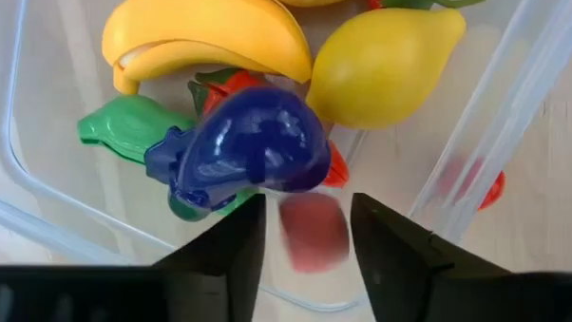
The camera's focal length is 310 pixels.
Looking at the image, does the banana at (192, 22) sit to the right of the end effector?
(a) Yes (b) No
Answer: b
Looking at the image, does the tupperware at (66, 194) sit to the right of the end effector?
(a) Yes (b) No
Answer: b
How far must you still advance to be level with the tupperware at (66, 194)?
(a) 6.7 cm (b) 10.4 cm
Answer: a
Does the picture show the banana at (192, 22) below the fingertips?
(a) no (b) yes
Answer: a
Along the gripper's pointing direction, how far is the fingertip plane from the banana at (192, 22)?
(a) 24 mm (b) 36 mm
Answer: b
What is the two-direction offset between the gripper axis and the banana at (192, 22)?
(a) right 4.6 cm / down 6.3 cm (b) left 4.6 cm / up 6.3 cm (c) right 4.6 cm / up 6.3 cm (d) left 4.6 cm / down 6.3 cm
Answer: b
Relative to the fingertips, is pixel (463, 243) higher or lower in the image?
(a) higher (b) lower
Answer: b
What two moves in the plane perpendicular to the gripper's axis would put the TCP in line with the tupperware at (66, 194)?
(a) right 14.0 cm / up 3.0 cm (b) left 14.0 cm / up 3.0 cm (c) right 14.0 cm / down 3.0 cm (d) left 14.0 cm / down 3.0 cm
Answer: d
